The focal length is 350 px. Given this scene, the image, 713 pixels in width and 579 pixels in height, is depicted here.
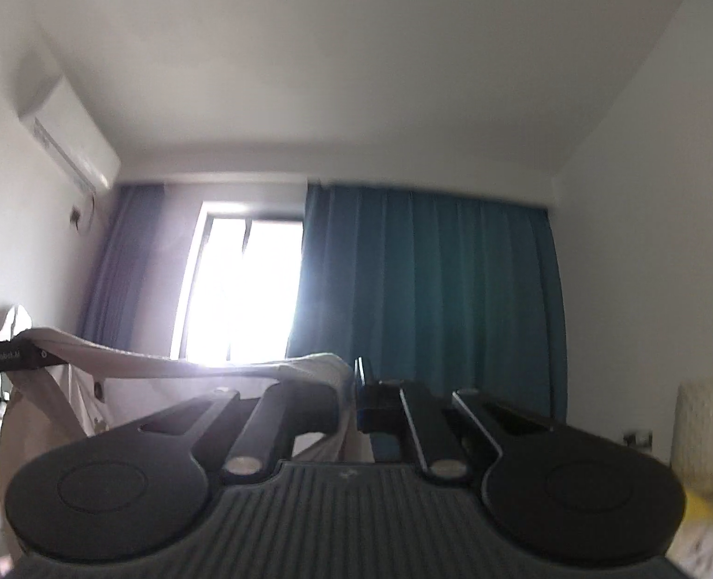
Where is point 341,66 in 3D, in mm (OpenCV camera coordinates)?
(-63, -1060, 1411)

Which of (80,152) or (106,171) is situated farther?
(106,171)

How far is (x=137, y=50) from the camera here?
3.708 feet

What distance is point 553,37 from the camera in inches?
41.47

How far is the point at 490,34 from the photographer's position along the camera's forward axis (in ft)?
3.73

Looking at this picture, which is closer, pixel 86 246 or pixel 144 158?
pixel 86 246

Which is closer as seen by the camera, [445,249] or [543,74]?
[543,74]

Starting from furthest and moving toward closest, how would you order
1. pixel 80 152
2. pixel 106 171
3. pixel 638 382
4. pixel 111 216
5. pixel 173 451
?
pixel 111 216 → pixel 106 171 → pixel 80 152 → pixel 638 382 → pixel 173 451

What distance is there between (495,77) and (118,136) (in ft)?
7.45

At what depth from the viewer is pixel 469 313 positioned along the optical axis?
6.245ft

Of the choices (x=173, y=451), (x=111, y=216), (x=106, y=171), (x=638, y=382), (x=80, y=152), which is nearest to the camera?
(x=173, y=451)

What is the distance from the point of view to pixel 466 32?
1.15 metres

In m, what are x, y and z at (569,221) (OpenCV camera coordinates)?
(1.368, -0.430, 1.891)

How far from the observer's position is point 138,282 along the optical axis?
1900 mm

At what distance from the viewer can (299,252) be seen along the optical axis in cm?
212.5

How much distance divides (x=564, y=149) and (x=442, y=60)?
1.02 m

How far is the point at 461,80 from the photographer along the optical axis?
143.0 cm

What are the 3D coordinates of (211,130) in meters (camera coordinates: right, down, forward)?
(-0.873, -0.962, 1.808)

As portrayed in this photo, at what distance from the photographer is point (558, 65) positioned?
119.9 centimetres

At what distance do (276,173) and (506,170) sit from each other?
1.51m

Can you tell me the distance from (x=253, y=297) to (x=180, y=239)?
0.65 metres

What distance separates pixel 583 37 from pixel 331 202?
171.0cm

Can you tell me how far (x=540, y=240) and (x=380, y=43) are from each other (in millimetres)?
1593
